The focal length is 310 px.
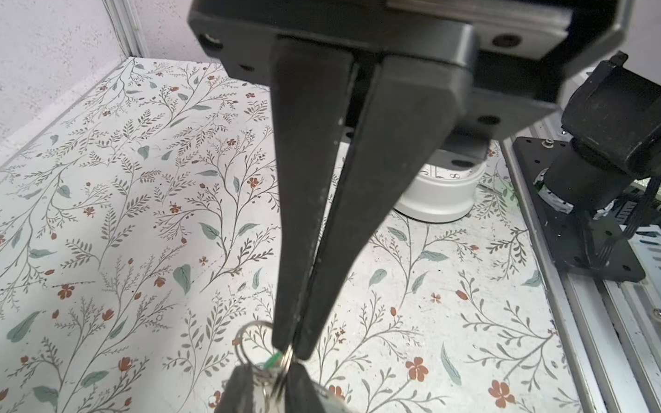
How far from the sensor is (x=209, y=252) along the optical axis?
332 millimetres

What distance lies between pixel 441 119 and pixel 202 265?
1.007ft

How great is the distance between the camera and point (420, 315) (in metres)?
0.317

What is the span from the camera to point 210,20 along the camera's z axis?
0.243ft

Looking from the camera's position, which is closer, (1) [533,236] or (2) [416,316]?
(2) [416,316]

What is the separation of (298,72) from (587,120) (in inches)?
14.33

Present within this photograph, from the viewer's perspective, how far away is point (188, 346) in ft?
0.881

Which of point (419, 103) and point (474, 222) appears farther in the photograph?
point (474, 222)

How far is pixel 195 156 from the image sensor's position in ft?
1.406

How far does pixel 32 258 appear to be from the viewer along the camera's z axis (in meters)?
0.299

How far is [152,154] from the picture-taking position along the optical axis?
423 millimetres

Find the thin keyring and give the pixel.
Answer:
(283, 371)

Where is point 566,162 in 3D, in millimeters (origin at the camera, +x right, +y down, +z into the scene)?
(241, -44, 386)

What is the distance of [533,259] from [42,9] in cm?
79.5

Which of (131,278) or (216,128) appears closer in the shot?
(131,278)

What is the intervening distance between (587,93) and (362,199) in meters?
0.357

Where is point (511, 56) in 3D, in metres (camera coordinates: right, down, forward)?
(0.045, -0.036, 0.090)

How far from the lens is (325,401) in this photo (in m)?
0.173
